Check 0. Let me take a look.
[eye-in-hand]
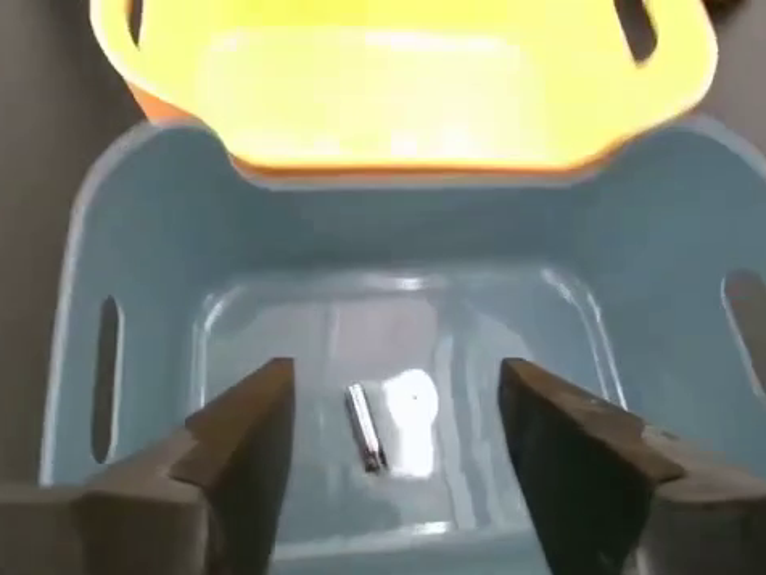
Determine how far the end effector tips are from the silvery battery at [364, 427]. 6.7 inches
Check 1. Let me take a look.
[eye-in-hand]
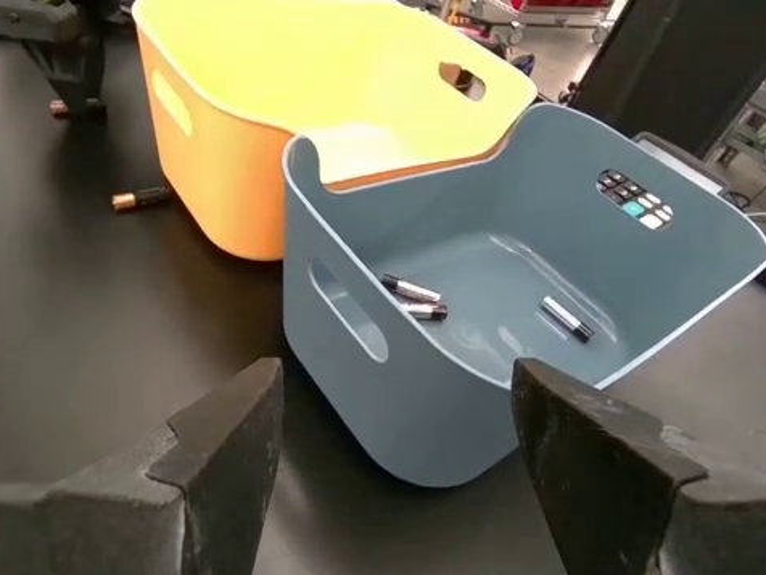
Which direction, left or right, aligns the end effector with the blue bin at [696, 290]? right
